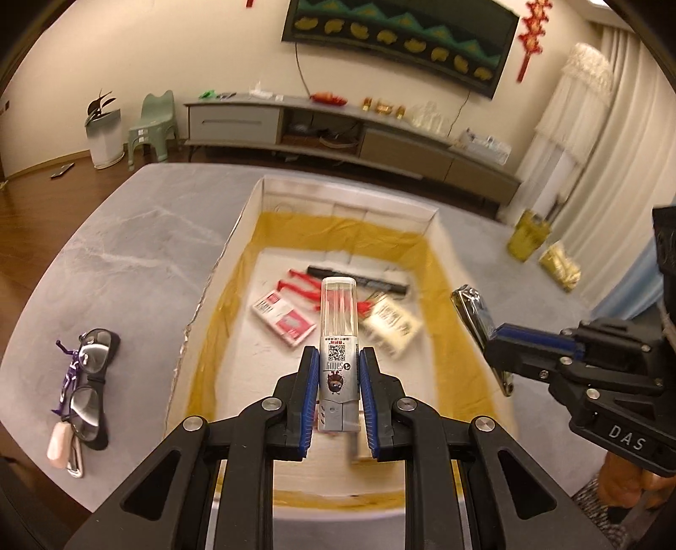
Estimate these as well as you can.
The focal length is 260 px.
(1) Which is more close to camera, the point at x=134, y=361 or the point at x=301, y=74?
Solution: point at x=134, y=361
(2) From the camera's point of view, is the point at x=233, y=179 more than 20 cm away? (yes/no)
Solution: Yes.
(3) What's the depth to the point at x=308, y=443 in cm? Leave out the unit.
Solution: 7.2
